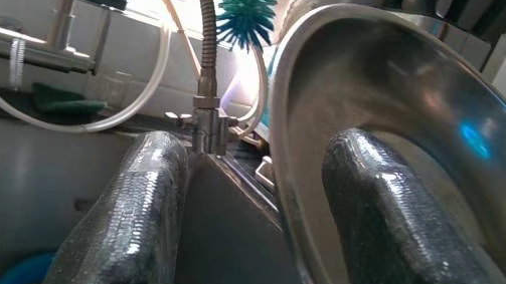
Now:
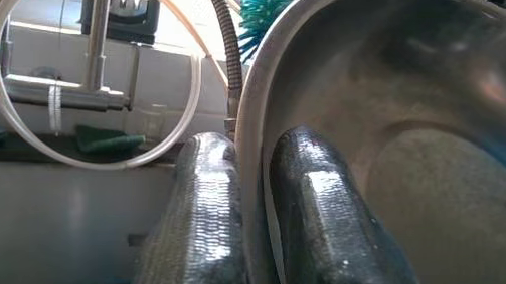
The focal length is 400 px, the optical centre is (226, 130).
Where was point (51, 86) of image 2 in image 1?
[15, 39]
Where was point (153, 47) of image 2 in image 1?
[124, 13]
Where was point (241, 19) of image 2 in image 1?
[221, 0]
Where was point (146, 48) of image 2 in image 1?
[117, 13]
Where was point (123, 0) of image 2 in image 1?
out of view
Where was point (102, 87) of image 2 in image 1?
[67, 47]
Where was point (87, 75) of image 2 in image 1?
[53, 32]
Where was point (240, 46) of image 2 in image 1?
[218, 26]
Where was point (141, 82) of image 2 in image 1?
[108, 48]
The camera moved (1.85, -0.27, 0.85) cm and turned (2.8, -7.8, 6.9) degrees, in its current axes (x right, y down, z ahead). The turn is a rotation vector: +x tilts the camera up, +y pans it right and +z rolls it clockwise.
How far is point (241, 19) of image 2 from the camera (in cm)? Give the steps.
In image 1: (221, 0)
Lens distortion: small
With the camera's turn undone = (221, 0) rotated by (-2.8, 7.8, -6.9) degrees = (261, 19)
Shift in x = 261 − 241 = 20 px
Pixels from centre = 261 − 226 = 35 px
Depth = (focal length × move right − pixels from centre × move ahead) ÷ shift = (400 × 1.85 − 35 × 0.85) ÷ 20 = (740 − 29.75) ÷ 20 = 710.25 ÷ 20 = 35.5 cm
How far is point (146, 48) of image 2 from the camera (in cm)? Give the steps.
In image 1: (117, 13)
Lens distortion: small
With the camera's turn undone = (117, 13) rotated by (-2.8, 7.8, -6.9) degrees = (163, 47)
Shift in x = 163 − 146 = 17 px
Pixels from centre = 163 − 226 = -63 px
Depth = (focal length × move right − pixels from centre × move ahead) ÷ shift = (400 × 1.85 − (-63) × 0.85) ÷ 17 = (740 − (-53.55)) ÷ 17 = 793.55 ÷ 17 = 46.7 cm
